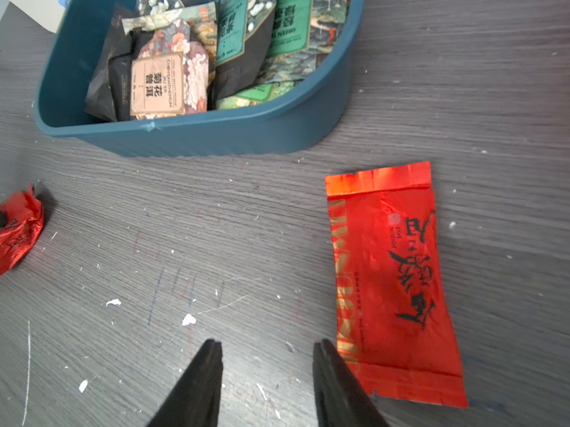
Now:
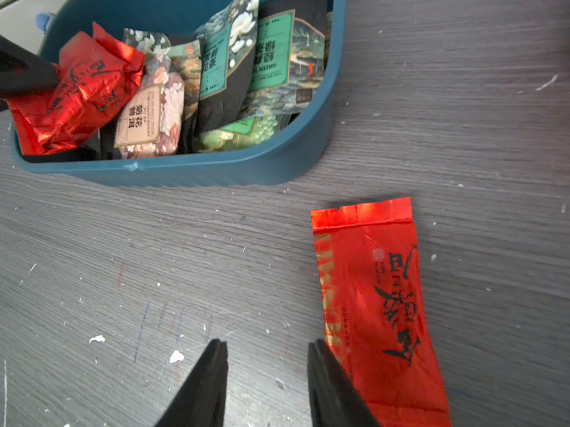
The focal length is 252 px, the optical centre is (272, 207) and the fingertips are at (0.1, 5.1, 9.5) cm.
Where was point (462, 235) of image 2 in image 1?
[484, 202]
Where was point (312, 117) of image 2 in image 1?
[326, 73]
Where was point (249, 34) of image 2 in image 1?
out of view
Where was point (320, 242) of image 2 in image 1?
[334, 207]
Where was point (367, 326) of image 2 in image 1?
[380, 290]
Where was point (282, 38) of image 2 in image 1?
[303, 2]
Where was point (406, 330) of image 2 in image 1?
[420, 293]
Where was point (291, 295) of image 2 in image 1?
[303, 262]
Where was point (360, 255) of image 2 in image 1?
[375, 220]
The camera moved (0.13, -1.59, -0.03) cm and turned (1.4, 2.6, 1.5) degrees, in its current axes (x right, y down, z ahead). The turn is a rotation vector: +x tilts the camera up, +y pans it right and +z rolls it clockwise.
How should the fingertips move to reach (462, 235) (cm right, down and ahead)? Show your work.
Match in image 1: (484, 202)
Lens distortion: small
With the camera's turn undone = (484, 202) rotated by (-1.4, -2.6, -1.5) degrees = (465, 203)
Parallax in y = 203 - 235 = -32 px
Pixels from centre = 203 - 207 = -4 px
Depth = (focal length * move down - pixels from centre * move ahead) / parallax = (252 * (-1.59) - (-4) * (-0.03)) / (-32) = (-400.68 - 0.12) / (-32) = -400.8 / (-32) = 12.5 cm
Right of the camera = (x - centre x) * depth / focal length = (462 - 272) * 12.5 / 252 = 9.4 cm
Down from the camera = (y - centre y) * depth / focal length = (235 - 207) * 12.5 / 252 = 1.4 cm
Offset = (right, down, depth) - fingertips = (9.4, 1.4, 12.5) - (0.1, 5.1, 9.5) = (9.3, -3.7, 3.0) cm
Is that point where the fingertips would close? no
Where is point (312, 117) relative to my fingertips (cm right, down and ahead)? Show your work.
Match in image 1: (326, 73)
Lens distortion: small
With the camera's turn undone = (326, 73) rotated by (-1.4, -2.6, -1.5) degrees = (310, 81)
Parallax in y = 81 - 117 = -36 px
Pixels from centre = 81 - 207 = -126 px
Depth = (focal length * move down - pixels from centre * move ahead) / parallax = (252 * (-1.59) - (-126) * (-0.03)) / (-36) = (-400.68 - 3.78) / (-36) = -404.46 / (-36) = 11.2 cm
Right of the camera: about 1.8 cm
Down from the camera: about -3.7 cm
Offset = (right, down, depth) - fingertips = (1.8, -3.7, 11.2) - (0.1, 5.1, 9.5) = (1.7, -8.8, 1.7) cm
Is that point where the fingertips would close? no
